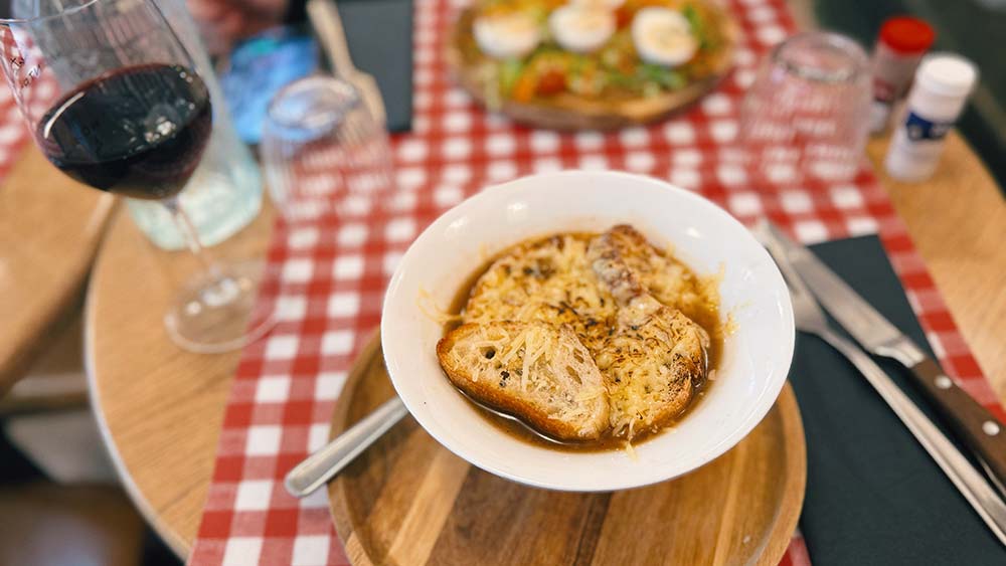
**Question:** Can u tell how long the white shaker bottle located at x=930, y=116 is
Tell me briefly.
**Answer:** around 8.1 cm

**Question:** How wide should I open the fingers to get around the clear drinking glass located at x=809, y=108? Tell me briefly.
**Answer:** Roughly 8.1 cm.

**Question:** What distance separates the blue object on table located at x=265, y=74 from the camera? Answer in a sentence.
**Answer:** The camera is 67.4 cm from the blue object on table located at x=265, y=74.

